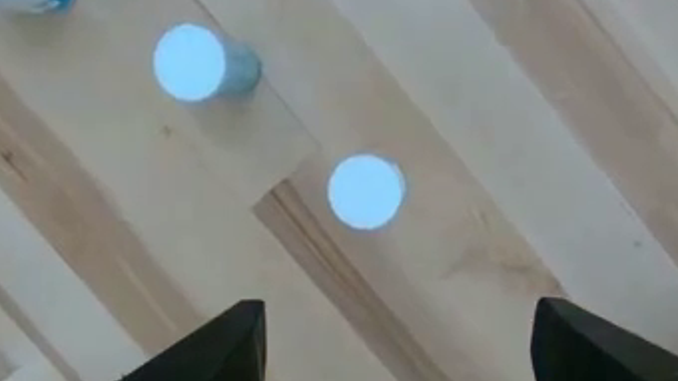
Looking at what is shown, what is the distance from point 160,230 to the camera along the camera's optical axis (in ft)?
1.00

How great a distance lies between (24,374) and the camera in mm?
326

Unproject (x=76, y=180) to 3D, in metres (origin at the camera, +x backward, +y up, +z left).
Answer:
(-0.307, 0.004, 0.124)

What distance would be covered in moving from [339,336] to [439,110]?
11.4cm

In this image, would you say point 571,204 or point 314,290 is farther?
point 314,290

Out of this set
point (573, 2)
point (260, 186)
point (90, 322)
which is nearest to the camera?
point (573, 2)

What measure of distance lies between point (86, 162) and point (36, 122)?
0.098 feet

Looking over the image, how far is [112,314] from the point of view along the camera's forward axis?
1.033 feet

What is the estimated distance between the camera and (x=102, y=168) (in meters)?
0.30

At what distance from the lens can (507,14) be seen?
0.892 ft

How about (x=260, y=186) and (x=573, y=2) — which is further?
(x=260, y=186)

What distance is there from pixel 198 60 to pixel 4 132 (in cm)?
13.5

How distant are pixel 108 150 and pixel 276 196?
0.268ft

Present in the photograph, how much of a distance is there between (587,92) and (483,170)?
0.05 m

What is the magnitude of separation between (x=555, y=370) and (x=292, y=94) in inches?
8.37

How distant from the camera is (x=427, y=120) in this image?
28.3 cm

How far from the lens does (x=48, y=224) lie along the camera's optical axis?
12.27 inches

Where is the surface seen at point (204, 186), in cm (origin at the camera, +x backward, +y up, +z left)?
(-29.9, 0.2, 6.2)

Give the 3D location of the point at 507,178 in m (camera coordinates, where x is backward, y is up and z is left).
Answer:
(-0.282, 0.005, -0.074)

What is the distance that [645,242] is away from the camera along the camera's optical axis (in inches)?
10.96

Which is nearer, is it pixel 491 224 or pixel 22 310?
pixel 491 224

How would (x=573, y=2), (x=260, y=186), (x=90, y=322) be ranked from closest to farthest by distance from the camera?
(x=573, y=2)
(x=260, y=186)
(x=90, y=322)

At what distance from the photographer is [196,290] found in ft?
1.01
